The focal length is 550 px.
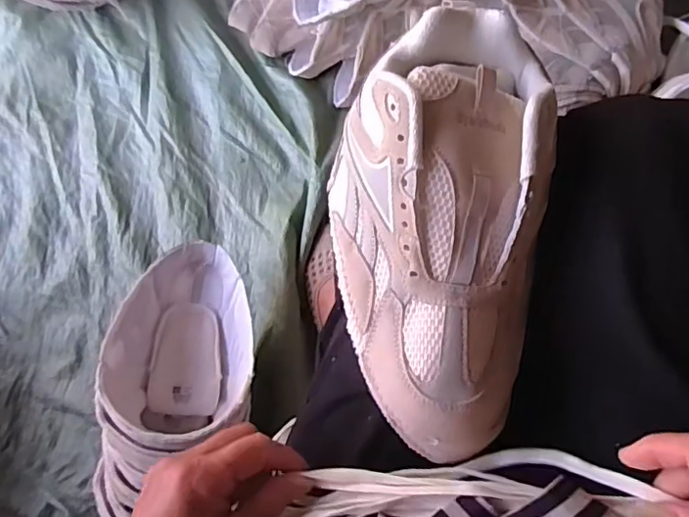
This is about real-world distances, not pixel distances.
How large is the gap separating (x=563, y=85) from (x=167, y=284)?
0.505 metres

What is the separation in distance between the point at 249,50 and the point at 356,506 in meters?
0.693

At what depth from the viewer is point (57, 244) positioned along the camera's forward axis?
87.8cm

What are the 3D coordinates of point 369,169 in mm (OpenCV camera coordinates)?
(16, -50, 315)

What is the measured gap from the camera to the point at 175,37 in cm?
87.2

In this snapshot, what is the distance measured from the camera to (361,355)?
33.4 centimetres

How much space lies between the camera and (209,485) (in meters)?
0.312

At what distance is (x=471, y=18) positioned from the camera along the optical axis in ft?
1.045

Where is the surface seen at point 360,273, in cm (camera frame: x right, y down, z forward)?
(1.1, 0.9, 33.2)

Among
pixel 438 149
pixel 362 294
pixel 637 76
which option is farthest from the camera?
pixel 637 76

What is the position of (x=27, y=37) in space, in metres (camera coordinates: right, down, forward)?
(-0.477, -0.335, 0.926)

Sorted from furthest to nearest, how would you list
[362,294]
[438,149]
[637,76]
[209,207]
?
[209,207]
[637,76]
[362,294]
[438,149]

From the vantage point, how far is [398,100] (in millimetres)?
289

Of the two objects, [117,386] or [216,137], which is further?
[216,137]

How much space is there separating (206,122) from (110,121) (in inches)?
6.27

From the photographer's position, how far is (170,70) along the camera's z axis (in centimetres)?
87.1

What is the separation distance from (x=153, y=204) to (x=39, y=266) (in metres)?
0.198

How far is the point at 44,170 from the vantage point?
0.900 metres

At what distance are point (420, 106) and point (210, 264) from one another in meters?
0.471

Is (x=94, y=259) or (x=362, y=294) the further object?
(x=94, y=259)

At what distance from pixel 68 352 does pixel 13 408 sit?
0.376 feet

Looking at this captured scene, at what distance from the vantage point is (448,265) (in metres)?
0.299

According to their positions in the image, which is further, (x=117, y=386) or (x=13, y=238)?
(x=13, y=238)
